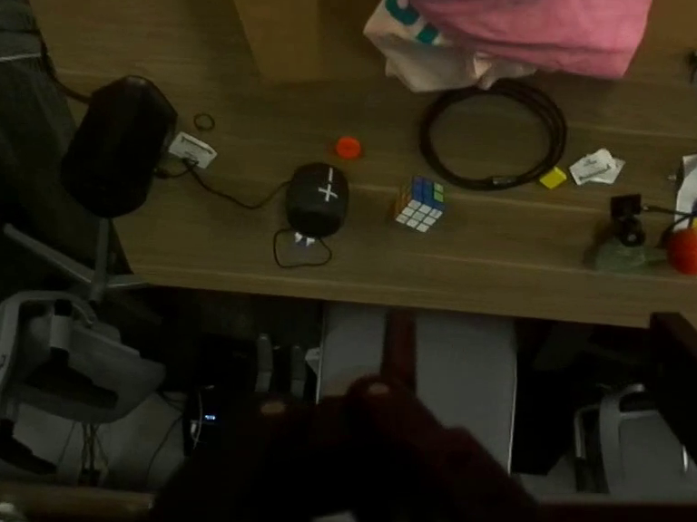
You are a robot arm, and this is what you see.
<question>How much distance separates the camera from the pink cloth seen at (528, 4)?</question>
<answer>It's 44.4 centimetres away.</answer>
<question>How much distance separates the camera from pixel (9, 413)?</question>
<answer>It's 215.1 centimetres away.</answer>
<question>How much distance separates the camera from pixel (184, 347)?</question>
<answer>It's 284.6 centimetres away.</answer>
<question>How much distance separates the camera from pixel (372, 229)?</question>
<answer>It's 117.3 centimetres away.</answer>
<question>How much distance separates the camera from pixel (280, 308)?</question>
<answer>It's 275.4 centimetres away.</answer>
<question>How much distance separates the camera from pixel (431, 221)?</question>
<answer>It's 106.1 centimetres away.</answer>
